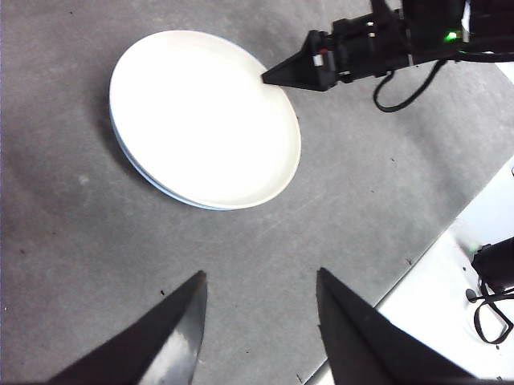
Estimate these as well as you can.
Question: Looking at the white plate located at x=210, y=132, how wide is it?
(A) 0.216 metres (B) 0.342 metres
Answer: (A)

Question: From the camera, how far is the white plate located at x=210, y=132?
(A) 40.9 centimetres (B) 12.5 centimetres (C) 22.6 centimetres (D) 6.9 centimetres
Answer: (A)

